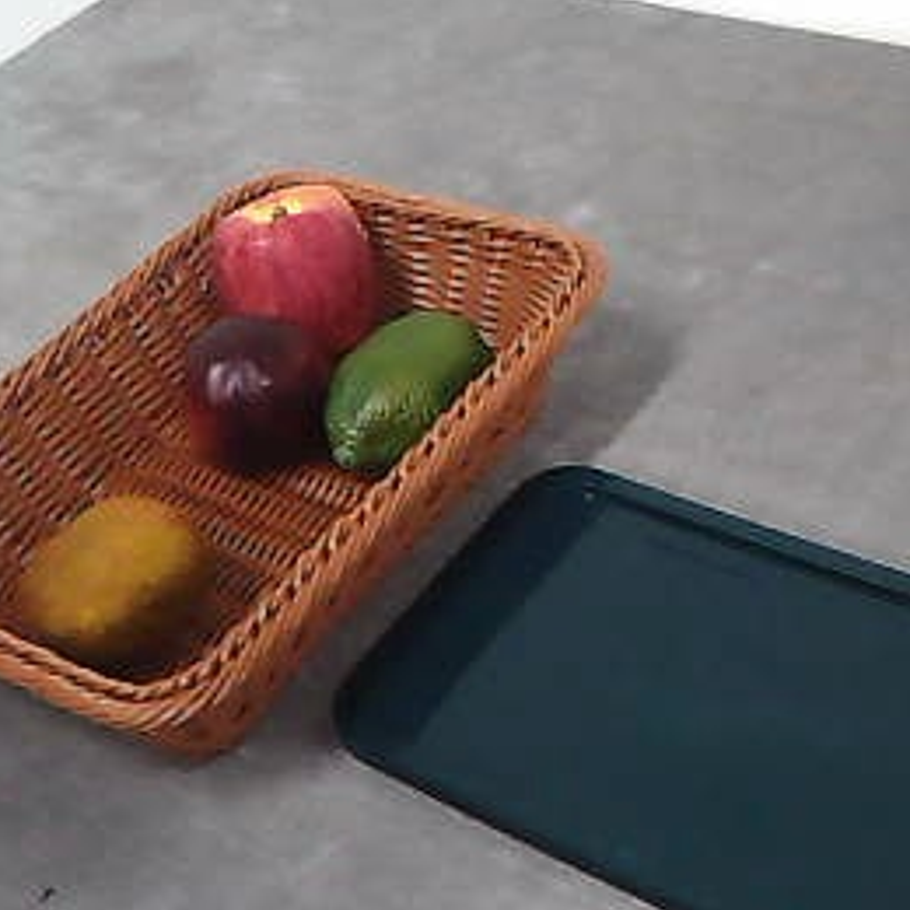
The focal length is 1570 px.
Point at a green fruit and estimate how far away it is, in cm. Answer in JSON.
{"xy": [404, 383], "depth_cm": 60.1}
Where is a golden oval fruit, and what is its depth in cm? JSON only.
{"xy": [117, 575], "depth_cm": 55.0}
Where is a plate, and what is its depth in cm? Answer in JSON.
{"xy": [782, 736], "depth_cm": 53.0}
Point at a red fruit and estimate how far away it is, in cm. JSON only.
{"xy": [295, 250], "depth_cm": 64.5}
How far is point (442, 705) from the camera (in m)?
0.562
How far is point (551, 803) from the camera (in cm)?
52.6
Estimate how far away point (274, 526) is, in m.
0.629
